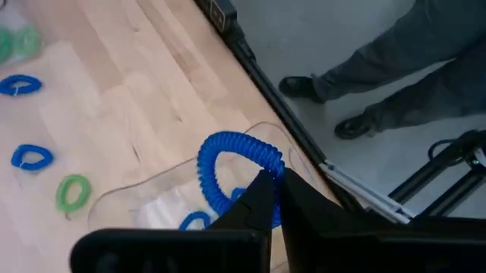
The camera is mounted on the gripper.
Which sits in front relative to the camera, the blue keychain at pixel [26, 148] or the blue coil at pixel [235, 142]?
The blue coil.
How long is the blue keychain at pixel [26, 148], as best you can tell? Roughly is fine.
~58 mm.
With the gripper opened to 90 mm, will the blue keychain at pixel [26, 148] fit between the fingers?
Yes.
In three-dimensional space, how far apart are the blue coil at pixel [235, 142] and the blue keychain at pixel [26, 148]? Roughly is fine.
~425 mm.
